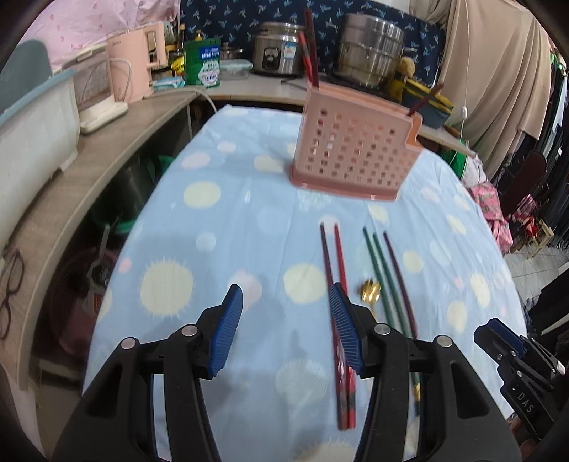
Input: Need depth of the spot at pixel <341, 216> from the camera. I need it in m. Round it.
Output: 0.29 m
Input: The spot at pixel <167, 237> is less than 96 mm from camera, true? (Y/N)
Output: N
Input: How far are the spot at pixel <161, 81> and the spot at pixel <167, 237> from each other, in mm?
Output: 692 mm
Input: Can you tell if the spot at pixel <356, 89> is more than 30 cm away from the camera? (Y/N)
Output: Y
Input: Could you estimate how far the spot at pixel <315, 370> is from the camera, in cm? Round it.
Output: 17 cm
